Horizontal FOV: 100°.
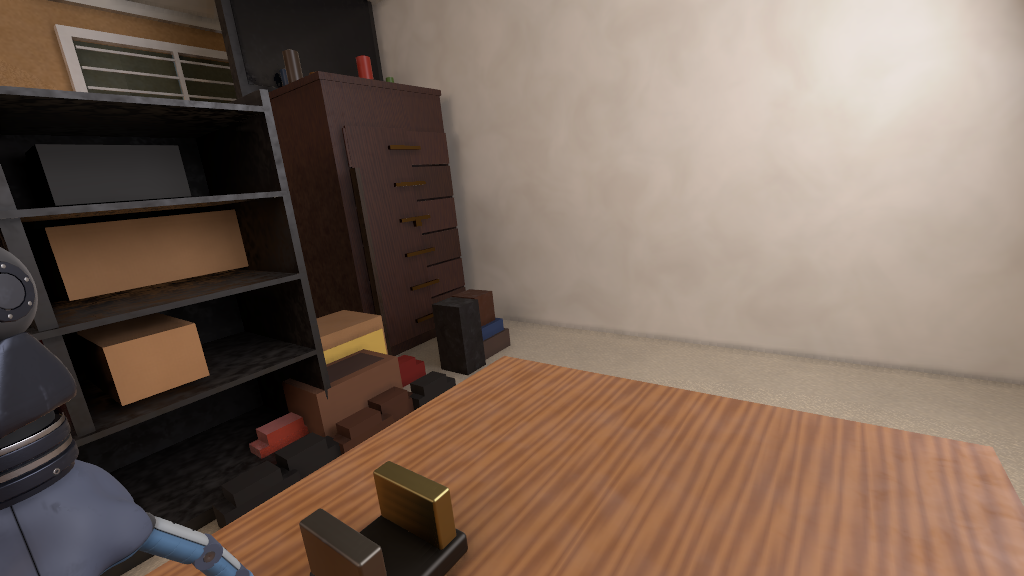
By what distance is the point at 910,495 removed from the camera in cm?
43.9

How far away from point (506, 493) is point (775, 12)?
254.4 centimetres

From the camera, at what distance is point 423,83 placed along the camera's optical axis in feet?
11.31

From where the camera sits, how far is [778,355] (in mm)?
2411

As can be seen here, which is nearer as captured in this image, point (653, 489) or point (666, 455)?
point (653, 489)

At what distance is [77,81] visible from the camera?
2.90m

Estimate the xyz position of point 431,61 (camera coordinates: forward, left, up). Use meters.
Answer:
(3.348, 0.621, 1.746)

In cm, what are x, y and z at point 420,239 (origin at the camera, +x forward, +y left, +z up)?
(307.2, 64.7, 34.3)

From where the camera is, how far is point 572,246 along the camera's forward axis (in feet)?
9.92

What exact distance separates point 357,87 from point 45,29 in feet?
7.00

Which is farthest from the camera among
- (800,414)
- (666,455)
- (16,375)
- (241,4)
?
(241,4)

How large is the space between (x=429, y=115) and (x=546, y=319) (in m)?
1.72

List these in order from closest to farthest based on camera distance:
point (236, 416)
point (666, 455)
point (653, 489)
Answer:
point (653, 489) → point (666, 455) → point (236, 416)

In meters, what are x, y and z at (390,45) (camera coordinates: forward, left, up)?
(3.554, 0.994, 1.984)

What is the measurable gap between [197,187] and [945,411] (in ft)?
11.12

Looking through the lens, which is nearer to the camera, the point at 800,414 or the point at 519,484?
the point at 519,484

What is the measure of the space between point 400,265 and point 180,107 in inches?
63.32

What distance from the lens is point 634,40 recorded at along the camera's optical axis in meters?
2.47

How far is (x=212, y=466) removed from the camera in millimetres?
1813

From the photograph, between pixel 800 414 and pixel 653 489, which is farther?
pixel 800 414

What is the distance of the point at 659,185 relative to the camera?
2.58 meters

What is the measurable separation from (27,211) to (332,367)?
1219 mm

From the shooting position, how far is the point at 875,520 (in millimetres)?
414
